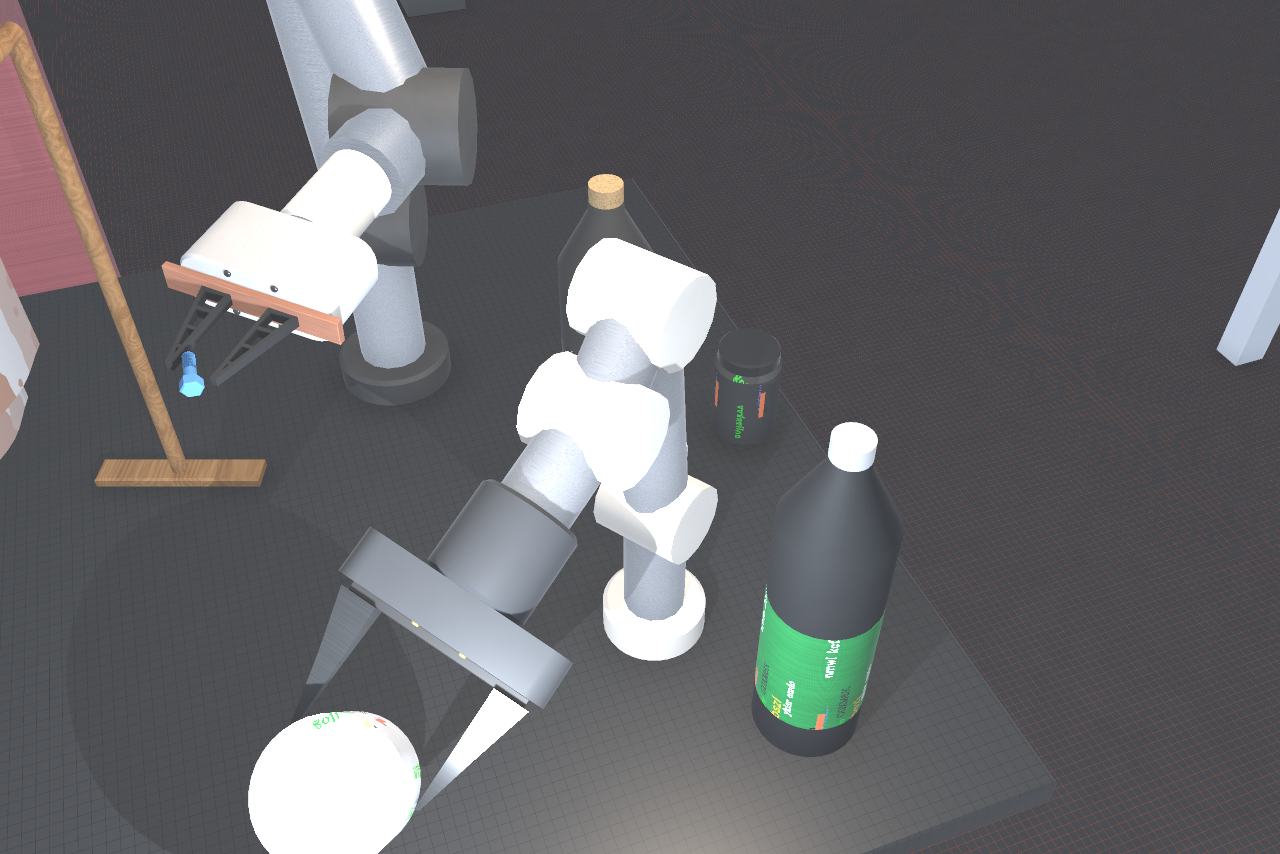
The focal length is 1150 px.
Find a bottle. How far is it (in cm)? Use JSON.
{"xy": [825, 598], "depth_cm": 78.2}
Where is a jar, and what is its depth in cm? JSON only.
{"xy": [334, 785], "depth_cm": 63.3}
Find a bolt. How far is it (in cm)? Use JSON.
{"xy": [190, 377], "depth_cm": 69.5}
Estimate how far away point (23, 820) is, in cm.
87.5
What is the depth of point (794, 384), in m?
2.494
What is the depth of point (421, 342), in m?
1.220
